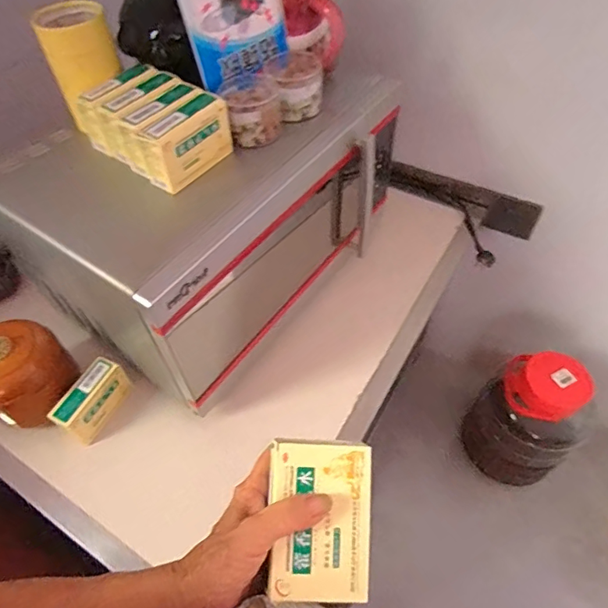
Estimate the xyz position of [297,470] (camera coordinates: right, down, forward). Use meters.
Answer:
(-0.005, 0.119, 0.331)

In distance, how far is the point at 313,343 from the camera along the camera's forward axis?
748 mm

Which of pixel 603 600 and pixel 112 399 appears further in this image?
pixel 603 600

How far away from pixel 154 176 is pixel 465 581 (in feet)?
4.199

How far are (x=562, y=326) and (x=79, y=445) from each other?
1.092m

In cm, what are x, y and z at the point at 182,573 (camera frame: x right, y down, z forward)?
(-8.2, 18.2, 31.1)

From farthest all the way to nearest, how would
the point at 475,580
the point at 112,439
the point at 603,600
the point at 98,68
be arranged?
the point at 475,580 → the point at 603,600 → the point at 112,439 → the point at 98,68

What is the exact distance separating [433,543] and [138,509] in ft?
3.139

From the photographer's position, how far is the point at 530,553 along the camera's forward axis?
3.914 feet

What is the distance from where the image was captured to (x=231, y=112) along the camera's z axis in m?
0.559

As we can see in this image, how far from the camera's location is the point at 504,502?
1244 millimetres

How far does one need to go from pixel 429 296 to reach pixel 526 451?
43.5 centimetres

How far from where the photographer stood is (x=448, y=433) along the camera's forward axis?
49.82 inches

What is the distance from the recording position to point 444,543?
1292mm

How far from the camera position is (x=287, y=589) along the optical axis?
31.5 cm

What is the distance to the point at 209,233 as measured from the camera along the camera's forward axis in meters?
0.515

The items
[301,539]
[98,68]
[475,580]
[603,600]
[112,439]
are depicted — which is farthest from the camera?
[475,580]

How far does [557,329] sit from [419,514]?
0.612m

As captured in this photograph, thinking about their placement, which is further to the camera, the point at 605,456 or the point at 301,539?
the point at 605,456

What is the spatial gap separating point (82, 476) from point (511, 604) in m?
1.113

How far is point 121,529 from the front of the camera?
626mm

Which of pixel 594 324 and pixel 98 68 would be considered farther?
pixel 594 324

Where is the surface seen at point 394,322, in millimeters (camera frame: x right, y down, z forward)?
(148, 31, 771)
